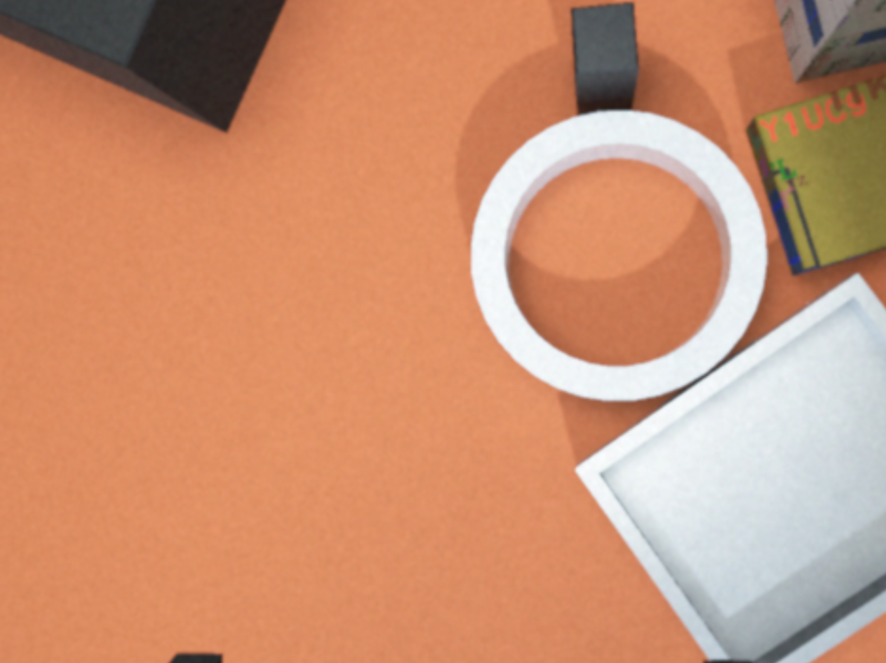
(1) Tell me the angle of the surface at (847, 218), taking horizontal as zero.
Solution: about 0 degrees
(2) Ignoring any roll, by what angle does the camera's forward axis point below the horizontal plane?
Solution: about 81 degrees
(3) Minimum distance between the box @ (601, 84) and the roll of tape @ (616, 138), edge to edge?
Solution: about 0.2 inches
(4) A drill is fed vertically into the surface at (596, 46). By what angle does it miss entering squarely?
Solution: about 0 degrees
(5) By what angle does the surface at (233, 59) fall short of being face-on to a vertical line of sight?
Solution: about 90 degrees
